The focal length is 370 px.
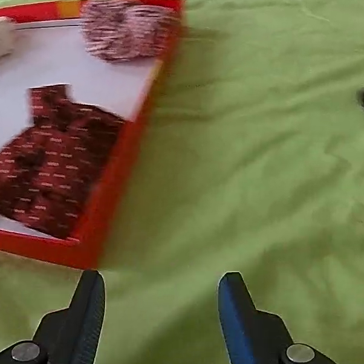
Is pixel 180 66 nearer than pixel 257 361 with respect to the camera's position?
No

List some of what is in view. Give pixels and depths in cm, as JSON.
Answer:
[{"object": "dark red dotted scrunchie", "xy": [52, 155], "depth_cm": 19.1}, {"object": "red-rimmed white tray", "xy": [130, 143], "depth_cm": 21.8}, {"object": "green cloth", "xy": [288, 252], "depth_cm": 17.6}]

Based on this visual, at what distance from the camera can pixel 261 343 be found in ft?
0.269

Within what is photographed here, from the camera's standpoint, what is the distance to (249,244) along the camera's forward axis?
0.184m

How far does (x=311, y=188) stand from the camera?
206 millimetres

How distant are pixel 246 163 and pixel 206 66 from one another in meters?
0.109

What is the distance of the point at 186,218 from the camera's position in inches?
7.91

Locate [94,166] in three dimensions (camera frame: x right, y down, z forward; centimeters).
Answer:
(-4.6, -0.8, 19.2)

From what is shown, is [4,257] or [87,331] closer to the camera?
[87,331]

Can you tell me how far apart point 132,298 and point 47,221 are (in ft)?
0.192

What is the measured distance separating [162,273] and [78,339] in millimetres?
99

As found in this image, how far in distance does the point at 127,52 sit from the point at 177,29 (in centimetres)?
5.0

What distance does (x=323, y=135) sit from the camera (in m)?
0.231

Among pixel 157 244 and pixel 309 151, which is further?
pixel 309 151

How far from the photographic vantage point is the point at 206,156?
0.229 meters

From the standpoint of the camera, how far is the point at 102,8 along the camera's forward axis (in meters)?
0.305

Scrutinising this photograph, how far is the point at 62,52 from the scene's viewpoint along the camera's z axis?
32.1 centimetres

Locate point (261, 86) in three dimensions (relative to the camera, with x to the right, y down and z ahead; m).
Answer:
(0.060, -0.071, 0.267)
